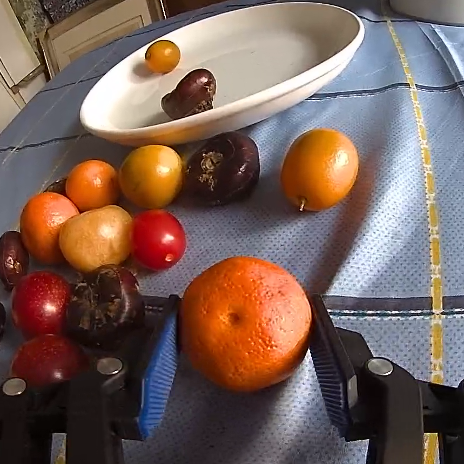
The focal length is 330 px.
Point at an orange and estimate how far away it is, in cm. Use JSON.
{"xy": [245, 310], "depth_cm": 9.8}
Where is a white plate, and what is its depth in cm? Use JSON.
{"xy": [269, 57], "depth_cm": 28.5}
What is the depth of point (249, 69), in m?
0.280
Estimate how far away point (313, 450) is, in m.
0.094
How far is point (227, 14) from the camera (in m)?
0.342
